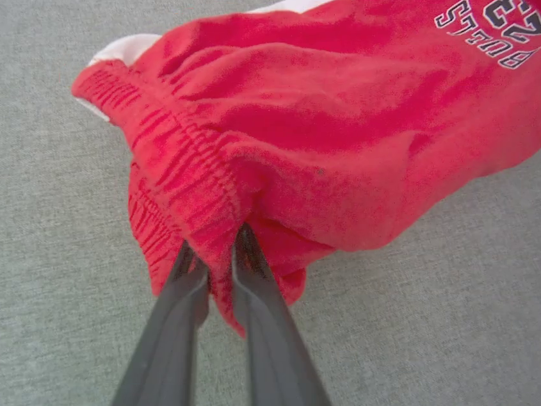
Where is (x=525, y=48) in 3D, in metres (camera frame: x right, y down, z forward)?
(0.152, -0.092, 0.195)

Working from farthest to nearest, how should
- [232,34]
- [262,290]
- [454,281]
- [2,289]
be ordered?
[454,281], [232,34], [2,289], [262,290]

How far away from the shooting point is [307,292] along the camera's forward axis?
15.3 centimetres

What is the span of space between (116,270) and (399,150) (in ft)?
0.446

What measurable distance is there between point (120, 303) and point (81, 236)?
0.035 metres

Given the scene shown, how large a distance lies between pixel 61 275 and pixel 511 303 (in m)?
0.221

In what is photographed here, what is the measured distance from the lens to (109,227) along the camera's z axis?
5.47 inches

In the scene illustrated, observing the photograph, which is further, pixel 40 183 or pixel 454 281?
pixel 454 281

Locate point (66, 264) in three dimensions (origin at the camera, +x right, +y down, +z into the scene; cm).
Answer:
(-8.9, 2.7, 13.1)

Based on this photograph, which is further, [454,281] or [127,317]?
[454,281]

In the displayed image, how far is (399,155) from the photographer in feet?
0.472

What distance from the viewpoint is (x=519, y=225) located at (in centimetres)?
19.2

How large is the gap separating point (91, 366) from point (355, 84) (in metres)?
0.170

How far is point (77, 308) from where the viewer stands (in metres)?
0.127

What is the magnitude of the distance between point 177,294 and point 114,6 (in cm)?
21.3

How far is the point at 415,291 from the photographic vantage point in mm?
166

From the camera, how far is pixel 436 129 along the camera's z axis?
0.540 ft

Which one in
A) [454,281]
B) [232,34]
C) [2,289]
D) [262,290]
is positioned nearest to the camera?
[262,290]

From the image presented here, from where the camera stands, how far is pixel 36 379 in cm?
11.8

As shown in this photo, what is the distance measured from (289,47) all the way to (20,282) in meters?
0.159

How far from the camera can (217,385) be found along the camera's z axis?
134 millimetres

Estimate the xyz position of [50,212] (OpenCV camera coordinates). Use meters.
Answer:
(-0.101, 0.005, 0.136)

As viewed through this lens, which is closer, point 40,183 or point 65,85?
point 40,183
